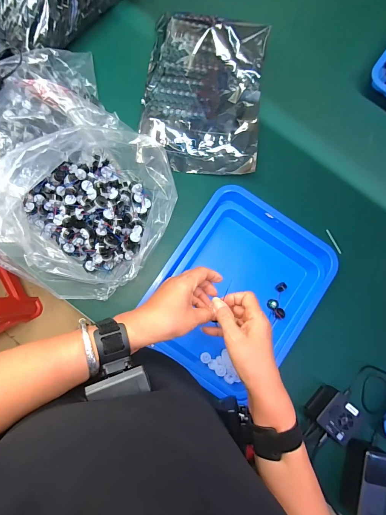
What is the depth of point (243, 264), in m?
0.556
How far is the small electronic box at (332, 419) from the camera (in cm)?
54.6
